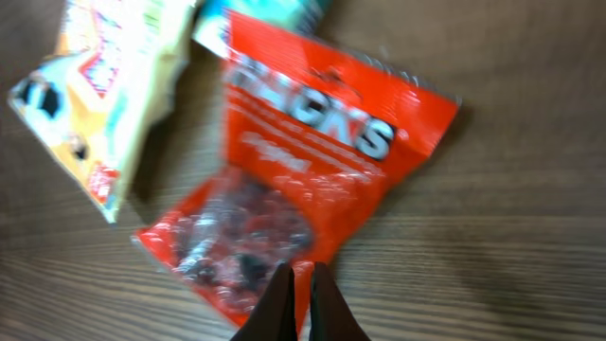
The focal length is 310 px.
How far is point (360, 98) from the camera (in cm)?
14.1
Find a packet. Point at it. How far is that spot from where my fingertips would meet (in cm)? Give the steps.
Where the fingertips would meet: pixel (300, 280), depth ≈ 9.5 cm
Packet: pixel (335, 126), depth ≈ 14.0 cm
Ahead = object depth - fingertip depth = 14.0 - 9.5 = 4.5 cm
Right of the fingertips ≈ 1.6 cm
Down from the fingertips ≈ -5.4 cm
Straight-line distance = √(ahead² + right² + down²) = √(4.5² + 1.6² + (-5.4)²) = 7.2 cm
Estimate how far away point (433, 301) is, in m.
0.156
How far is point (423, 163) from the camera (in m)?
0.153
